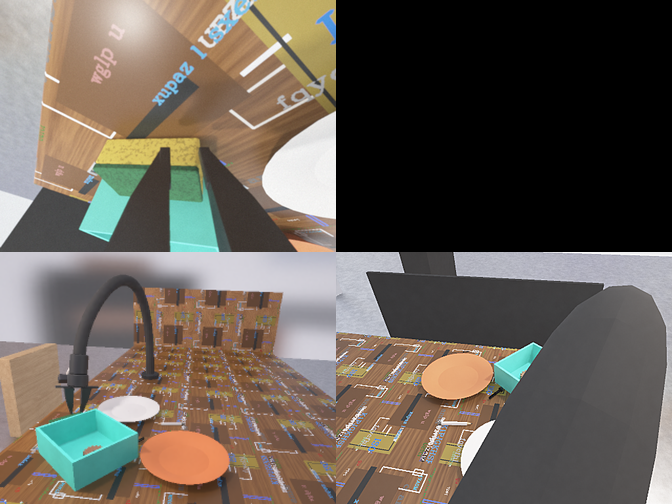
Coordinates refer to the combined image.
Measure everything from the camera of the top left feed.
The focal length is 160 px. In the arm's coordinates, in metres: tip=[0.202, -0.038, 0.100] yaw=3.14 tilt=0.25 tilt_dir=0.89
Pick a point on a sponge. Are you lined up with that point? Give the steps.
Sponge: pixel (138, 156)
Going straight down, the gripper lands at: (186, 126)
Offset right in the image ≈ -0.041 m
Offset up in the image ≈ -0.023 m
Image right, in the arm's axes = (cos(yaw), sin(yaw)) = (cos(3.14), sin(3.14)) = (-1.000, 0.002)
Image up, in the arm's axes = (-sin(yaw), cos(yaw)) = (-0.002, -1.000)
Move = offset right * image right + offset up * image up = -0.041 * (-1.000, 0.002) + (-0.023) * (-0.002, -1.000) = (0.041, 0.023) m
Target = tip + move = (0.202, -0.038) + (0.041, 0.023) = (0.243, -0.015) m
Distance to move = sqrt(0.041^2 + 0.023^2) = 0.047 m
Lined up (within 0.02 m)? 0.047 >= 0.02, so no
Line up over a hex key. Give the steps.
Hex key: pixel (91, 169)
Going straight down, the gripper lands at: (186, 126)
Offset right in the image ≈ -0.126 m
Offset up in the image ≈ -0.105 m
Image right, in the arm's axes = (cos(yaw), sin(yaw)) = (cos(3.14), sin(3.14)) = (-1.000, 0.002)
Image up, in the arm's axes = (-sin(yaw), cos(yaw)) = (-0.002, -1.000)
Move = offset right * image right + offset up * image up = -0.126 * (-1.000, 0.002) + (-0.105) * (-0.002, -1.000) = (0.126, 0.105) m
Target = tip + move = (0.202, -0.038) + (0.126, 0.105) = (0.328, 0.067) m
Distance to move = sqrt(0.126^2 + 0.105^2) = 0.164 m
Already lined up (within 0.02 m)? 0.164 >= 0.02, so no
